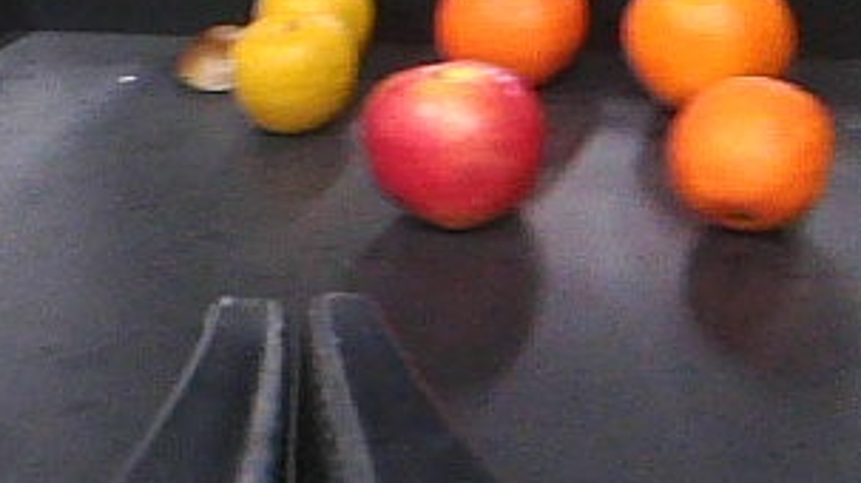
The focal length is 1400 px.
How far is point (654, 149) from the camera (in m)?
0.824
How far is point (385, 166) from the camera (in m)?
0.747
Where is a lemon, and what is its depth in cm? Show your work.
Pixel: (294, 61)
Opposite edges: (234, 72), (356, 72)
Size in pixels = 356 − 234 = 122 px
Physical size ≈ 7.9 cm
Distance from the camera = focal length × physical size / size in pixels = 1400 × 7.9 / 122 = 90.7 cm
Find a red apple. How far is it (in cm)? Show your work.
Pixel: (450, 132)
Opposite edges: (365, 144), (544, 144)
Size in pixels = 544 − 365 = 179 px
Physical size ≈ 9.4 cm
Distance from the camera = focal length × physical size / size in pixels = 1400 × 9.4 / 179 = 73.5 cm
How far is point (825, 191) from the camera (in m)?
0.746
